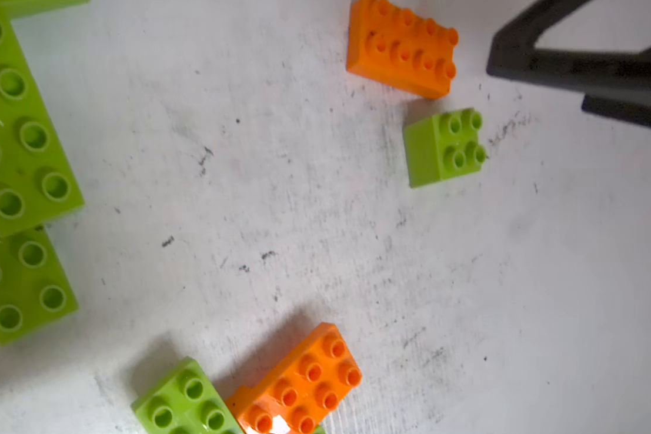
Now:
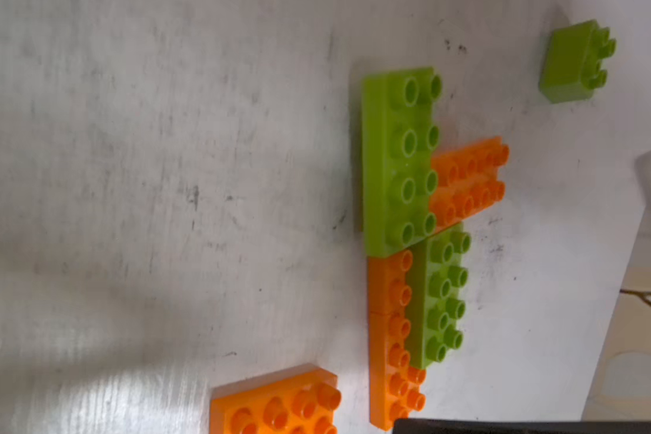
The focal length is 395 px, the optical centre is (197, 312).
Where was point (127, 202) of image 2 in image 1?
out of view
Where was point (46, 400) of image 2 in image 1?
out of view
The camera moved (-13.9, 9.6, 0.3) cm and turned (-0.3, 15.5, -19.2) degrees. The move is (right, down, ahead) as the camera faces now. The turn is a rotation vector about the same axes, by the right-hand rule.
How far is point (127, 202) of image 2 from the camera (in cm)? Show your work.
Same point in image 1: out of view, so can't triangulate
Depth by eye ≈ 11.5 cm
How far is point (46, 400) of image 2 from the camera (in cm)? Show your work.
Same point in image 1: out of view, so can't triangulate
Depth by eye ≈ 11.4 cm
